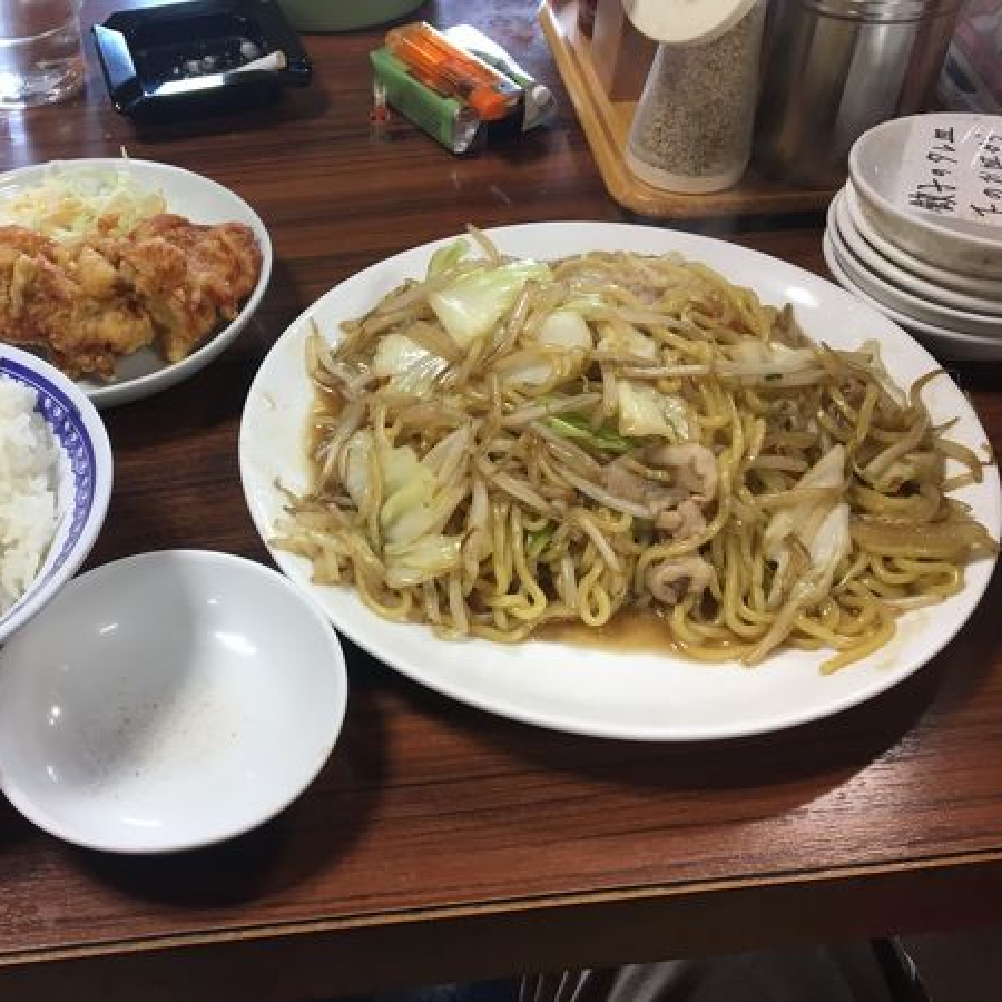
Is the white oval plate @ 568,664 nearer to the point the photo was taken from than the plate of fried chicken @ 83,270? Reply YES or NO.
YES.
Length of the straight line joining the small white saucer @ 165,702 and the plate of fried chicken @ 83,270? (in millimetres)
It comes to 184 millimetres.
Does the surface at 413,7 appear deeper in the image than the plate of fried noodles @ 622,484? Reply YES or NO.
YES.
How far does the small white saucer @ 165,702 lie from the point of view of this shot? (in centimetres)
Roughly 51.7 centimetres.
